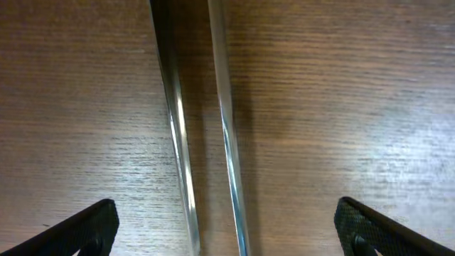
- remaining gripper advance to the thin metal utensil at 242,242: 3 cm
- L/R offset from the jaws to the thin metal utensil at 242,242: right by 1 cm
